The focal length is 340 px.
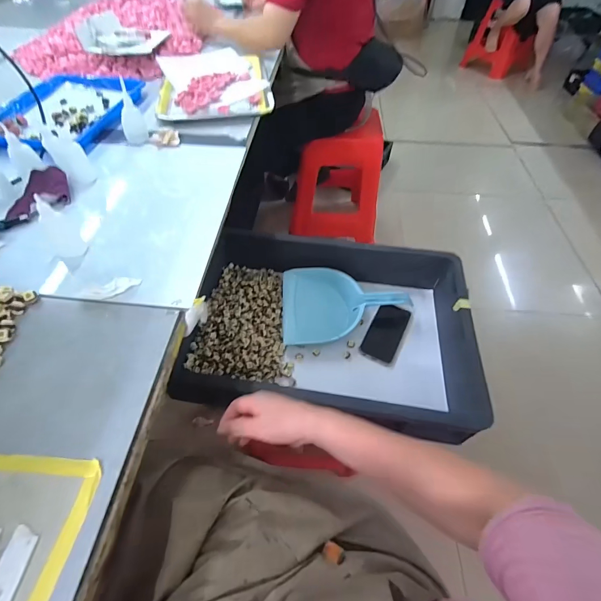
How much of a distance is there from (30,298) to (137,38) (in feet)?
2.71

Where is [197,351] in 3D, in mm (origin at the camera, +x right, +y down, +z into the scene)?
(-223, 110, 707)

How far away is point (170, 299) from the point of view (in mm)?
435

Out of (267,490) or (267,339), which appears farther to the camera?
(267,339)

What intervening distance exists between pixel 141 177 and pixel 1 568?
0.55 metres

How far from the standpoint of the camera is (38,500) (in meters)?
0.29

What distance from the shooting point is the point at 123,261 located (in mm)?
471

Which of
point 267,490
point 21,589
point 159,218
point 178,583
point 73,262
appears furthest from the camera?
point 159,218

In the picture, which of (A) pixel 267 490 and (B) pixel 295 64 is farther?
(B) pixel 295 64

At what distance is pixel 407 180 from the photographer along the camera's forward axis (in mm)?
1791

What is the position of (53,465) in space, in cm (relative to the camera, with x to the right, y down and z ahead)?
(-23.7, 15.9, 30.3)

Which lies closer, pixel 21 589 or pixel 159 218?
pixel 21 589

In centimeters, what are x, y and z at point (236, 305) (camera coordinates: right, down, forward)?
(-15.2, 1.3, 77.2)

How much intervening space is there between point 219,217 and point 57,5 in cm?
156.7

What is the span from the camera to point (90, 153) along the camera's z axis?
0.63 metres

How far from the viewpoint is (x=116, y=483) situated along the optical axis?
30.3 cm

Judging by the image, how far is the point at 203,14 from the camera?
96.1cm

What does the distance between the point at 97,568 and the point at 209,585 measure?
0.11m

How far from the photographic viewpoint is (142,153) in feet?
2.10

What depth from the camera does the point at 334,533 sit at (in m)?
0.38

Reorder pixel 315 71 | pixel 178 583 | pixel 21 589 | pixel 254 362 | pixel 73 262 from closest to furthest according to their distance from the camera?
pixel 21 589, pixel 178 583, pixel 73 262, pixel 254 362, pixel 315 71

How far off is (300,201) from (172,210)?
936 millimetres

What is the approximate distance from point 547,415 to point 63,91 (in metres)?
1.71
